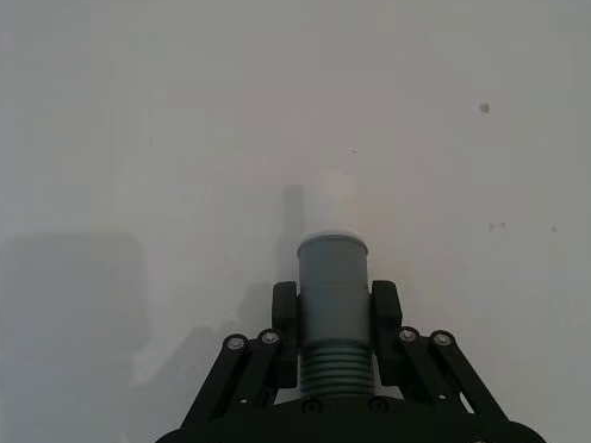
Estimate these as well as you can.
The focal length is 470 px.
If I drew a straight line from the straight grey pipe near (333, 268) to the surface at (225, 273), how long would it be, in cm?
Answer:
I'd say 4.3cm.
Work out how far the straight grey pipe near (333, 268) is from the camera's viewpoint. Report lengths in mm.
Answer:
I'd say 154mm.
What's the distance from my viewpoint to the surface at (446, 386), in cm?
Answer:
11.8cm.
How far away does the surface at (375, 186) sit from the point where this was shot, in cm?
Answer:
18.8cm or so.
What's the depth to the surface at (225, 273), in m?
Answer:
0.174m.
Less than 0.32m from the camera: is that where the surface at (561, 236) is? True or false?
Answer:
true
